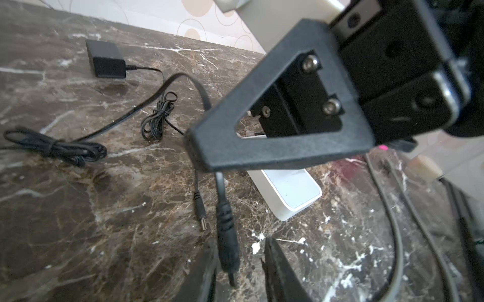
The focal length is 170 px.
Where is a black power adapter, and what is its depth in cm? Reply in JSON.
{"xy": [106, 60], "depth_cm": 21.7}
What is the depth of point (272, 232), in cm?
17.2
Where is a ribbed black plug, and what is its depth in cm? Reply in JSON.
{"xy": [200, 214], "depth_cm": 15.0}
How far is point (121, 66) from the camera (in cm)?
23.1
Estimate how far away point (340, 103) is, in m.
0.077
